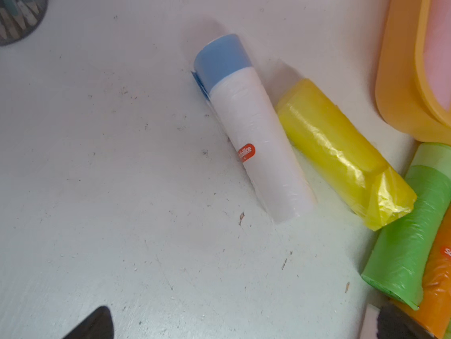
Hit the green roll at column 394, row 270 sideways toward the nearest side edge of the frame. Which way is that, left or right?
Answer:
right
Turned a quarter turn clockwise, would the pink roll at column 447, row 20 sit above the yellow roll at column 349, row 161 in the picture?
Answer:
no
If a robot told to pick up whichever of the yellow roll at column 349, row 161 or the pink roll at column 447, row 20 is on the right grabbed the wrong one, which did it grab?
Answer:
the yellow roll
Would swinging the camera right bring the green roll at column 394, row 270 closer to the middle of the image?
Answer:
yes
